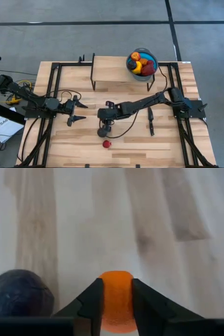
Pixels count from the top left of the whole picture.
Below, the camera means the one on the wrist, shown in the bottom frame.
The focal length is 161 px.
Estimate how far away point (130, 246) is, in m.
0.177
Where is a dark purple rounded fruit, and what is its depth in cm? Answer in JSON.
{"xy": [16, 293], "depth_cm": 11.7}
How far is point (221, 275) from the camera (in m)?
0.166
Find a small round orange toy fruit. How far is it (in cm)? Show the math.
Location: (116, 301)
Edge pixels: (116, 270), (119, 332)
Size in the image = √((119 - 116)² + (332 - 270)²) = 62 px
Real size ≈ 3.8 cm
Distance = focal length · real size / size in the image = 161 · 3.8 / 62 = 9.9 cm
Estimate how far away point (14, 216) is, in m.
0.190
